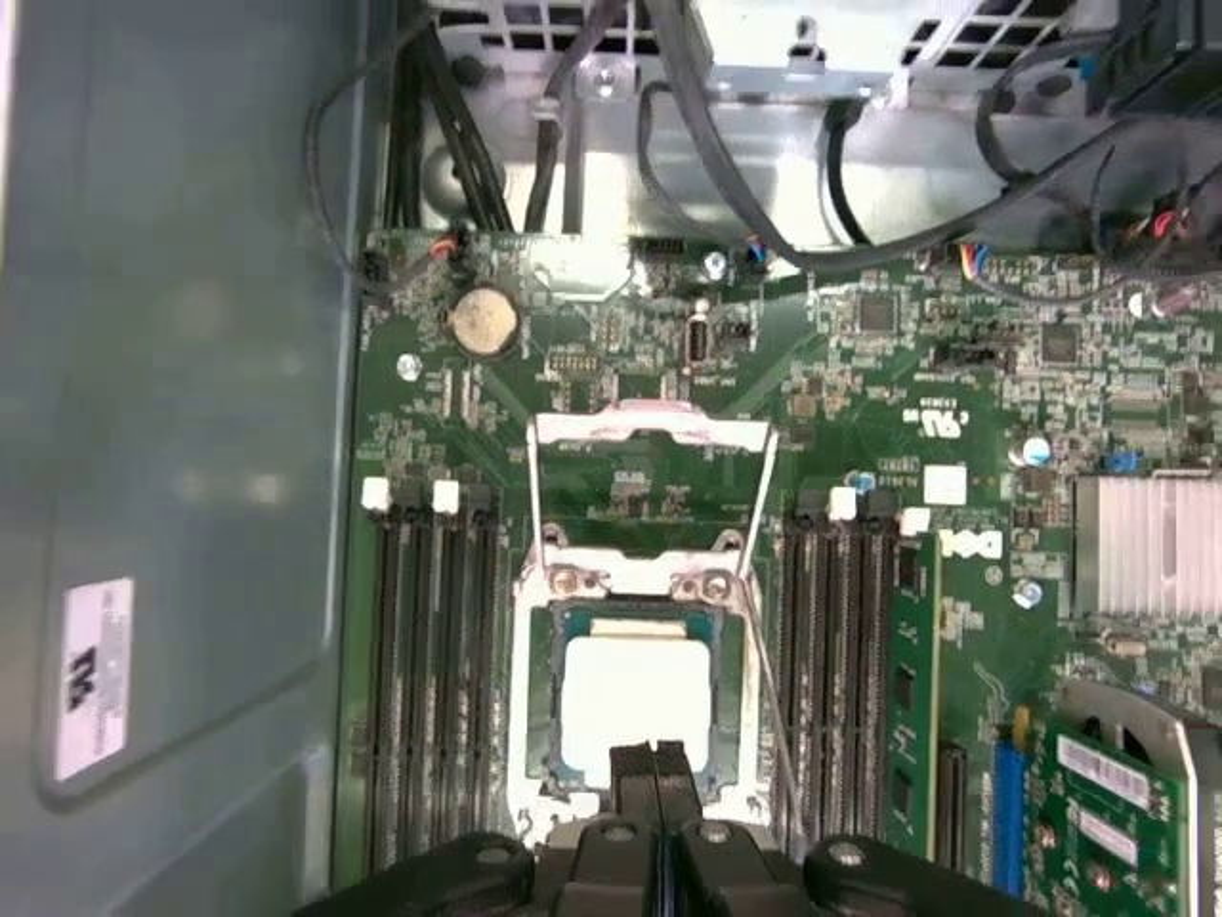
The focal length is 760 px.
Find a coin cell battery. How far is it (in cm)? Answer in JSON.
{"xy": [482, 318], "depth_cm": 23.2}
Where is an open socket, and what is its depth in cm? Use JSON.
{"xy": [539, 669], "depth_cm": 23.1}
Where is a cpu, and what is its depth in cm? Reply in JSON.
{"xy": [640, 694], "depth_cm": 22.3}
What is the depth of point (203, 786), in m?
0.16
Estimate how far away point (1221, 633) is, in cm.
23.2
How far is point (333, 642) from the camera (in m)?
0.23
